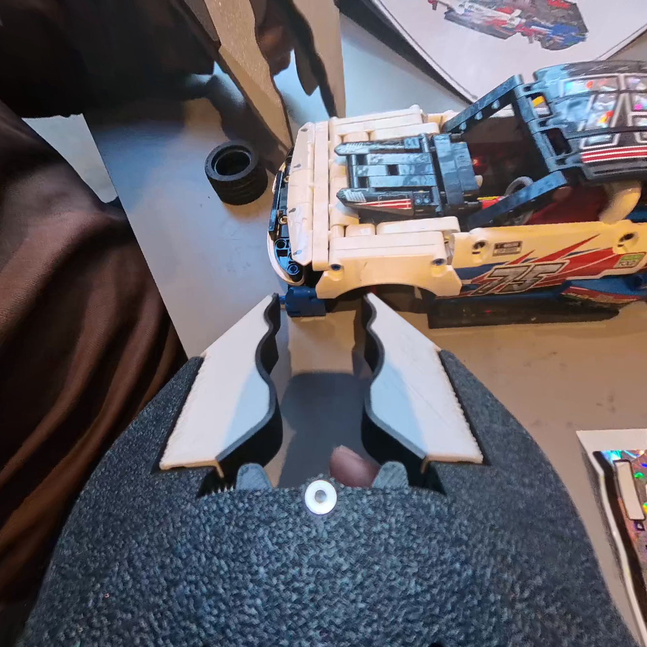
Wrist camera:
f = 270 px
From where this photo was taken, how far away is the spot at (585, 59)? No need to be exact. Spell it out.
Twenty-three centimetres

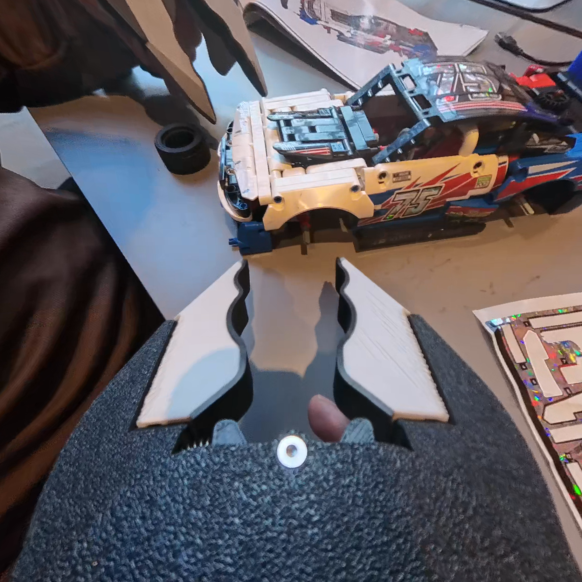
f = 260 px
From where this photo was taken, how far away is the spot at (466, 6)? No need to be exact. Spell it out.
Thirty-six centimetres

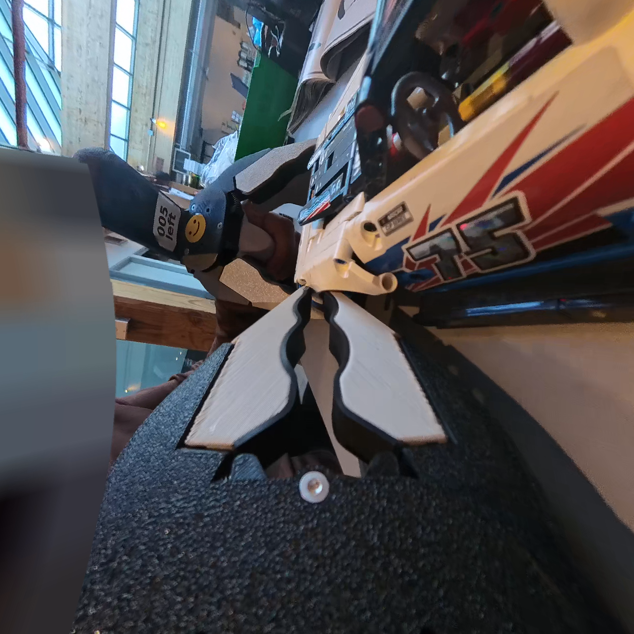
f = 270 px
From where this photo was taken, how far away is the spot at (423, 113)? No need to be exact. Spell it out.
Nine centimetres

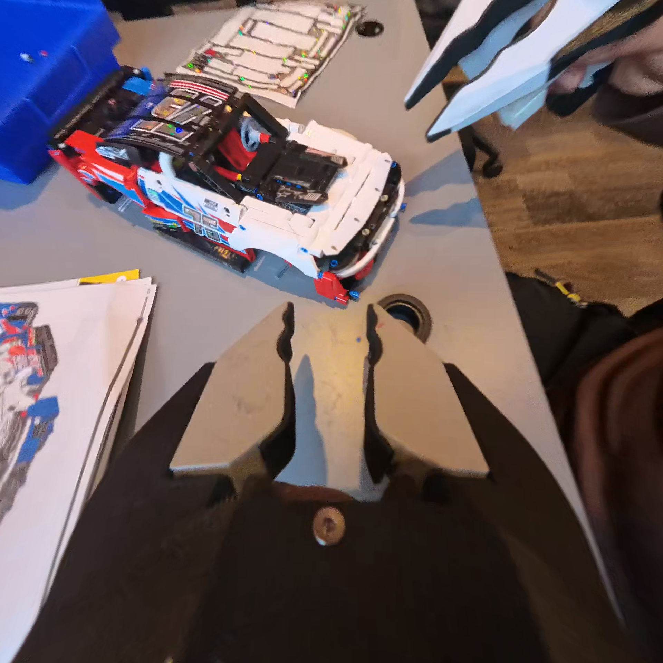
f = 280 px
From where this photo was taken, how far away is the spot at (641, 45)? No need to be exact. Spell it out.
Seventeen centimetres

